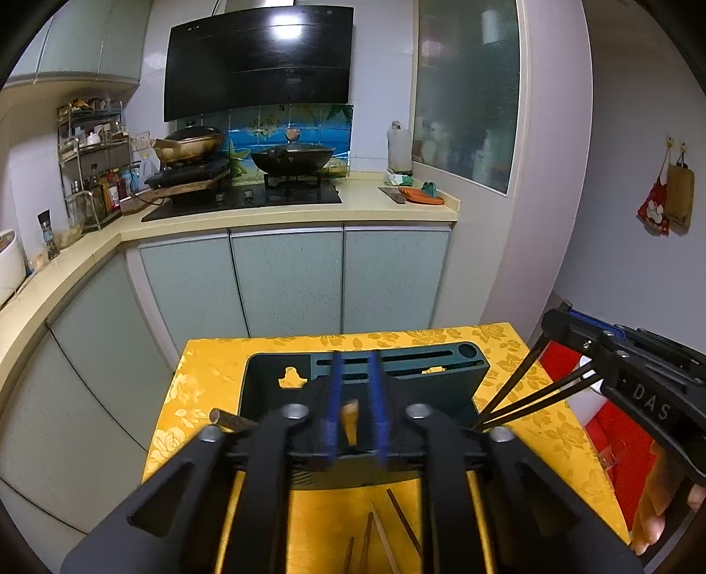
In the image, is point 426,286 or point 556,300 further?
point 556,300

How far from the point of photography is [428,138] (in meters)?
1.03

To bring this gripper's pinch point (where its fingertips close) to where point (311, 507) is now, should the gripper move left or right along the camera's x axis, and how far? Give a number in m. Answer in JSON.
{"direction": "left", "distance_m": 0.045}

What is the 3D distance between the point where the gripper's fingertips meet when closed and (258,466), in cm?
8.1

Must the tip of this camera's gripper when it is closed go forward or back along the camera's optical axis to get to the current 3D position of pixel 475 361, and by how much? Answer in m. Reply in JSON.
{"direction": "forward", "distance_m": 0.092}

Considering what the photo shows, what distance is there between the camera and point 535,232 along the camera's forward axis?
0.64 meters

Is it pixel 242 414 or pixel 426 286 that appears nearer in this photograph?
pixel 242 414

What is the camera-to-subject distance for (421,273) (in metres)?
0.98

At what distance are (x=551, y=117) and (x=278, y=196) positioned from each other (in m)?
0.91

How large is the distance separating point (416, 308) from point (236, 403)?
847 mm

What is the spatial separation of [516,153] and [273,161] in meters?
0.75

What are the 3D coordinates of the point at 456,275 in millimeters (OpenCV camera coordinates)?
(369, -60, 907)

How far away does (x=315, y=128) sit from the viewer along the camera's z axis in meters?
1.11

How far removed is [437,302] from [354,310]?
1.126 feet

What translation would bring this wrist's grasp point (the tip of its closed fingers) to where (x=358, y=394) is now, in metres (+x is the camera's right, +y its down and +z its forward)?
(0.006, 0.046, 0.076)

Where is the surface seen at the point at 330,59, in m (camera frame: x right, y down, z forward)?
(-0.090, -0.987, 0.833)

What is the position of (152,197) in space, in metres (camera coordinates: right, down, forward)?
(-0.729, -0.349, 0.752)

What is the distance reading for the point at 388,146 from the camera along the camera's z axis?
1.19 meters

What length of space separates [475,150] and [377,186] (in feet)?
1.62

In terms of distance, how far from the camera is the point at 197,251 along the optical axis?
2.554 feet

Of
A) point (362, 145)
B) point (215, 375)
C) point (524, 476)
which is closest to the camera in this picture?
point (524, 476)

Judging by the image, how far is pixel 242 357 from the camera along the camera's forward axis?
0.42m

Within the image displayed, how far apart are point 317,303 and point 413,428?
3.002ft

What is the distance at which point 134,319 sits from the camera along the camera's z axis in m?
0.78

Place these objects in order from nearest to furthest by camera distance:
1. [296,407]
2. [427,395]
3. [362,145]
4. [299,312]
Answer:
[296,407], [427,395], [299,312], [362,145]

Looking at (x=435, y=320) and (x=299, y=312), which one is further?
(x=435, y=320)

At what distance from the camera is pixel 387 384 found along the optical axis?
9.5cm
